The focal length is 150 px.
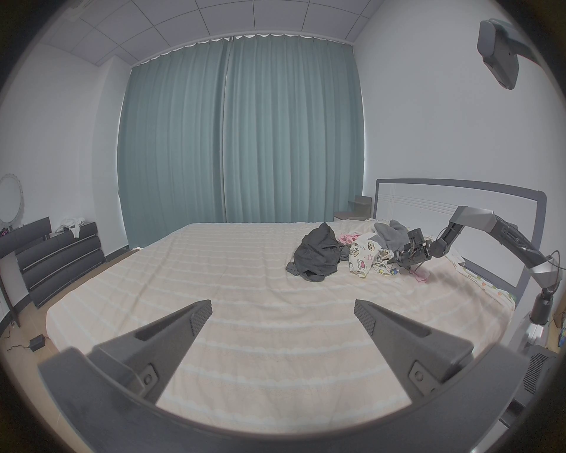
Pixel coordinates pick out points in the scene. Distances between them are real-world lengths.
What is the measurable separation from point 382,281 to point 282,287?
15.16 inches

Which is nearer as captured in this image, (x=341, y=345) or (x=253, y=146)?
(x=341, y=345)

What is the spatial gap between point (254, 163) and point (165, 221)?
54.93 inches

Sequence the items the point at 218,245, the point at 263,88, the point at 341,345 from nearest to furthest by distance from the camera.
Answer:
1. the point at 341,345
2. the point at 218,245
3. the point at 263,88

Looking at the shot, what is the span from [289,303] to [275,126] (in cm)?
172.0

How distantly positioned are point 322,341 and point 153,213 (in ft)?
7.645

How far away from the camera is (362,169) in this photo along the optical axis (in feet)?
5.560

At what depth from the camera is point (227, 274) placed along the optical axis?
59.5cm

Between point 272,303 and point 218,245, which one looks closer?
point 272,303

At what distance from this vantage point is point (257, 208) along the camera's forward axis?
5.666 feet

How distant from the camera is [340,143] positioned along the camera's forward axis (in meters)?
1.632

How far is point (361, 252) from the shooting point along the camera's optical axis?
2.038 feet

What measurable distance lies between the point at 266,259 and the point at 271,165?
1207 mm

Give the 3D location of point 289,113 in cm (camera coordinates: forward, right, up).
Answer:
(147.6, 8.5, 127.8)

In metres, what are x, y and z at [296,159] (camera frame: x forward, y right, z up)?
(1.618, 0.159, 0.754)

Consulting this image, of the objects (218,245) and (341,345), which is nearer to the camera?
(341,345)

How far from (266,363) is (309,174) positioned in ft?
5.553

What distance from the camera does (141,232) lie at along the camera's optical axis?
173.6 centimetres

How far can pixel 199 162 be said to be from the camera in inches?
60.51

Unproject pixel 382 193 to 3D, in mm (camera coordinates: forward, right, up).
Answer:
(1347, 1005, 338)

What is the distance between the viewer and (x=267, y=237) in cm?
106.2

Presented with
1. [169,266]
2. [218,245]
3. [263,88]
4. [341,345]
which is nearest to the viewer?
[341,345]

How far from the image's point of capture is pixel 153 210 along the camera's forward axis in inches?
65.28
